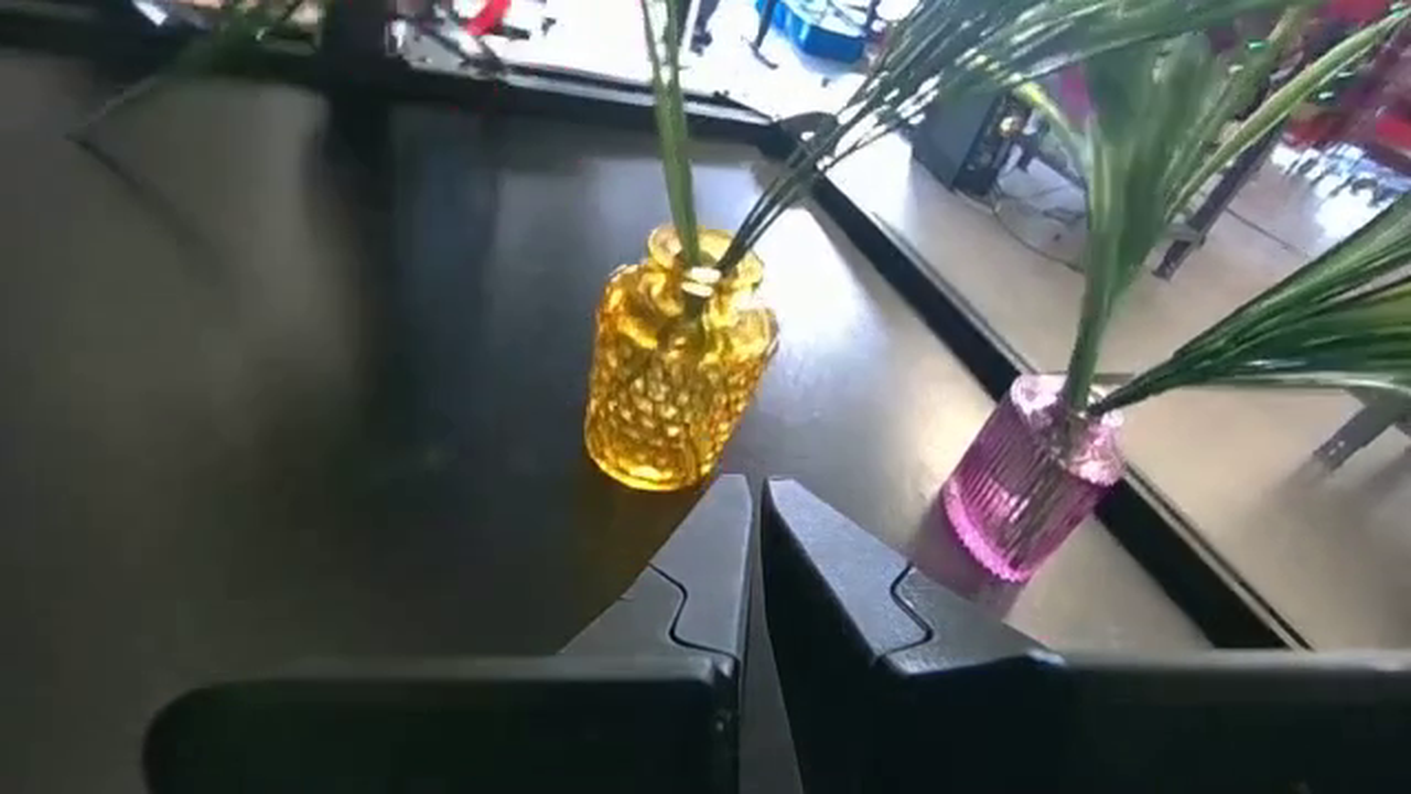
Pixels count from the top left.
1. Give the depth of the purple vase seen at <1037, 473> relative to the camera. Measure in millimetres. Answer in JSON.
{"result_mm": 297}
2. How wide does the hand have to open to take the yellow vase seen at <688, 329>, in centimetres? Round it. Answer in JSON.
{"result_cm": 7}
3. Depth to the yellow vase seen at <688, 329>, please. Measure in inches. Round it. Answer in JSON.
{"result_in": 10}
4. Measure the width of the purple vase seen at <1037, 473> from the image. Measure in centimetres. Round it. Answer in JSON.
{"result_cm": 6}
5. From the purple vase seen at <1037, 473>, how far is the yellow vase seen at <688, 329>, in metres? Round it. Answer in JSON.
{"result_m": 0.16}
